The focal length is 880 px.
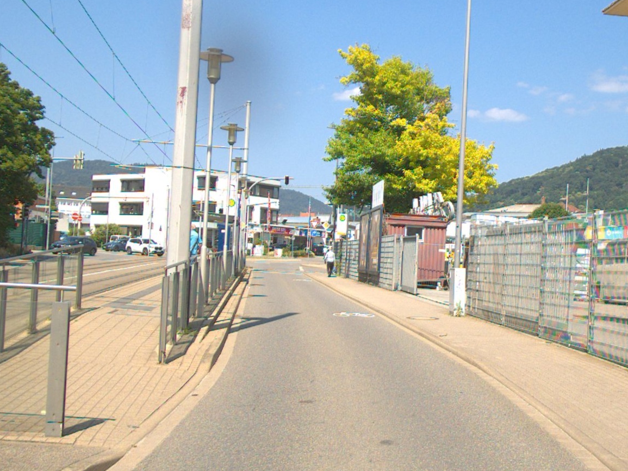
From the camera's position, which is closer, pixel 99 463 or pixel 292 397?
pixel 99 463

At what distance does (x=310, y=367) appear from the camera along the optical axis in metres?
11.3

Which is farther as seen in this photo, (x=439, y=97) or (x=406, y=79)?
(x=439, y=97)

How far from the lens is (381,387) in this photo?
32.6ft

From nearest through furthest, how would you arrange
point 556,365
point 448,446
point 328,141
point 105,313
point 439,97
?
point 448,446 < point 556,365 < point 105,313 < point 328,141 < point 439,97

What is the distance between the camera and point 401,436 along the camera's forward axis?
23.7 ft

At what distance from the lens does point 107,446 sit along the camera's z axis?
665 centimetres

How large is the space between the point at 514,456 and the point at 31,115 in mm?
55762

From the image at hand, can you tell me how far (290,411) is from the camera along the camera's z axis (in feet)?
27.1

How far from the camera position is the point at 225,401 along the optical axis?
8.77 m

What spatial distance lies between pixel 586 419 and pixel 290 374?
392 centimetres

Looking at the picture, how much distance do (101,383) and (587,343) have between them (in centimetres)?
759

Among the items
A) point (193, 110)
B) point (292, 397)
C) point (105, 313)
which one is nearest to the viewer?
point (292, 397)

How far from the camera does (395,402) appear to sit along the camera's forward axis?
29.0 feet

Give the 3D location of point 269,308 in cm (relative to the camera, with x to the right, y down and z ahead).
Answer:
(-111, 177, 2245)

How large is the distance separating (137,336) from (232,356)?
144 centimetres

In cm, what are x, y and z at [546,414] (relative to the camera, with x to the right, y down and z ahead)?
(225, 166, 836)

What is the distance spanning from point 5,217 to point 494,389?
1897 inches

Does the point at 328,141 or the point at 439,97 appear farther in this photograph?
the point at 439,97

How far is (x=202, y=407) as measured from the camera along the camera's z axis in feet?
27.6

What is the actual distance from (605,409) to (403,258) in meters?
25.2

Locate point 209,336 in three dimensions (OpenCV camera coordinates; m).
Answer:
(-1.59, 1.48, 13.62)

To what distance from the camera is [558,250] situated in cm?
1482
